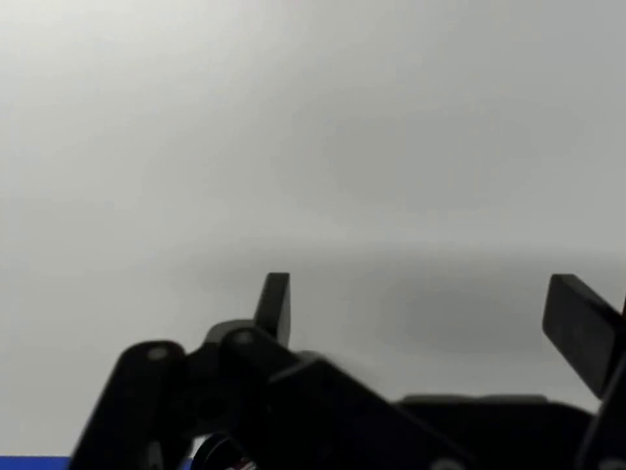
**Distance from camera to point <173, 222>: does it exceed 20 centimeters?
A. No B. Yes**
B

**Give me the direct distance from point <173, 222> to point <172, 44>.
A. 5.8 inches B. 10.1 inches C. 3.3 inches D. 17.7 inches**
A

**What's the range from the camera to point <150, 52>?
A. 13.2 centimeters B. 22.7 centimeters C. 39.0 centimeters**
C

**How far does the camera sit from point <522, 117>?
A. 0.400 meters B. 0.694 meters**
A

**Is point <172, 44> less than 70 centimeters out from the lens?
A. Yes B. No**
A

